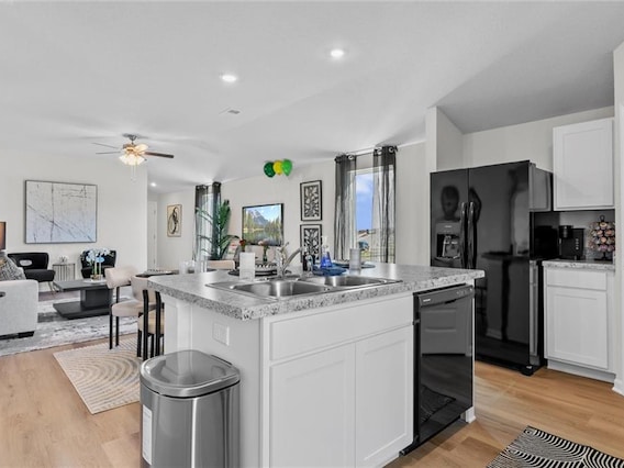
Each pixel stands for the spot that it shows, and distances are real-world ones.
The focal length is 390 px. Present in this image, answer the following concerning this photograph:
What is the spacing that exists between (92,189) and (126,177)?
0.70 metres

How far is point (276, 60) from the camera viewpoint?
344 centimetres

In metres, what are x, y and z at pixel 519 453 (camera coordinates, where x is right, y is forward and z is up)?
(1.14, 2.11, -1.20)

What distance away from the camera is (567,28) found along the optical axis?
9.23 feet

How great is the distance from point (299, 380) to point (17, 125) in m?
6.09

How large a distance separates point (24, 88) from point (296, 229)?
459cm

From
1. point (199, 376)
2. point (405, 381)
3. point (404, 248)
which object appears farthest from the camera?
point (404, 248)

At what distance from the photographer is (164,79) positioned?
12.6 ft

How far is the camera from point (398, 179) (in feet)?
19.0

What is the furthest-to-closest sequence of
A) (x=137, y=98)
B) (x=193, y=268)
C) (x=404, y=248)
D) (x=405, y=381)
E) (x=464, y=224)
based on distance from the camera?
(x=404, y=248), (x=137, y=98), (x=464, y=224), (x=193, y=268), (x=405, y=381)

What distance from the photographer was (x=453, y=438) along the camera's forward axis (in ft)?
7.41

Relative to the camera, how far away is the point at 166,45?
3.15 metres

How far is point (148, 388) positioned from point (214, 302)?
414mm

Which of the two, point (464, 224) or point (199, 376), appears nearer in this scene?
point (199, 376)

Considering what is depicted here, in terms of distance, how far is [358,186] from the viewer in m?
6.31

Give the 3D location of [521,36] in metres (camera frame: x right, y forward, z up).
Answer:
(1.61, 2.97, 1.52)

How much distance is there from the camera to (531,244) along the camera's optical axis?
3.37 meters

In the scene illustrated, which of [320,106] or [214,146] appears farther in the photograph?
[214,146]

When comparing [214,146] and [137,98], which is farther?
[214,146]

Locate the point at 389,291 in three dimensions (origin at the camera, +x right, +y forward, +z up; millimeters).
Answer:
(379, 1890, -282)

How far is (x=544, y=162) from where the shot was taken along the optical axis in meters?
4.19

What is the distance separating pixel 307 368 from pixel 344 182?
196 inches

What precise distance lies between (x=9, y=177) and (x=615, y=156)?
28.4 ft
